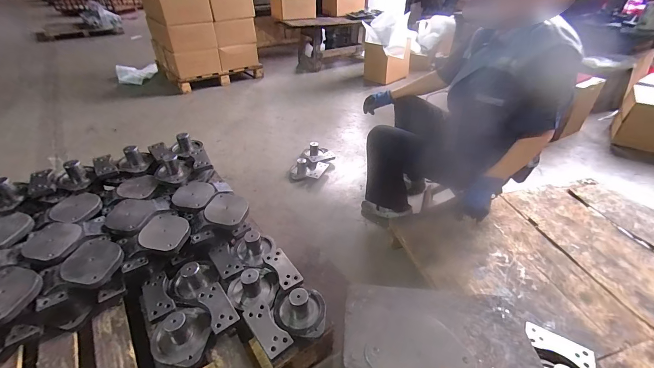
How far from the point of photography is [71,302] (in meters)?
0.81

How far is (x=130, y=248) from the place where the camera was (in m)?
0.85

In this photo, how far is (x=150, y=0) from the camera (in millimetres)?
2215

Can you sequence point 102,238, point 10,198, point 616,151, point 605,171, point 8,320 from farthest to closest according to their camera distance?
point 616,151, point 605,171, point 10,198, point 102,238, point 8,320

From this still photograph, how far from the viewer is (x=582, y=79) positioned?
1829 mm

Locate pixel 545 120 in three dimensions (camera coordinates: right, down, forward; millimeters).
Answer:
(638, -186, 873)

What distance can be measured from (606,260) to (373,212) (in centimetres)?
81.7

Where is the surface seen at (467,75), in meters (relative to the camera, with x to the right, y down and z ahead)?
(0.479, -0.371, 1.023)

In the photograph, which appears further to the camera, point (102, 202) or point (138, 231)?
point (102, 202)

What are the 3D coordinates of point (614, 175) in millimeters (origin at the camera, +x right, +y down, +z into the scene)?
(1605, -48, 1671)

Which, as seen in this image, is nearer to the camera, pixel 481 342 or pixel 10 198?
pixel 481 342

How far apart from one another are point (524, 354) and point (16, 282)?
3.922 feet

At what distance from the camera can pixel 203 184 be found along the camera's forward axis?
1081 mm

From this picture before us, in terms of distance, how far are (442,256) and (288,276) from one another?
20.79 inches

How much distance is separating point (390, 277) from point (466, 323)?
49.6 cm

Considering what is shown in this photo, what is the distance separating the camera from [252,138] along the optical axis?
6.481 ft

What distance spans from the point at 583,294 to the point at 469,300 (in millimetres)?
544

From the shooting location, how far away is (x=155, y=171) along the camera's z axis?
3.820ft

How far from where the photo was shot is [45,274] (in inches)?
32.75

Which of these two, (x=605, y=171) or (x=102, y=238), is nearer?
(x=102, y=238)

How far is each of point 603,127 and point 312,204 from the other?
220.0 cm

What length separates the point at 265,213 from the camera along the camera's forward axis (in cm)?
135.9

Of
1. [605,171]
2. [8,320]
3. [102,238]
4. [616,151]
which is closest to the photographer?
[8,320]
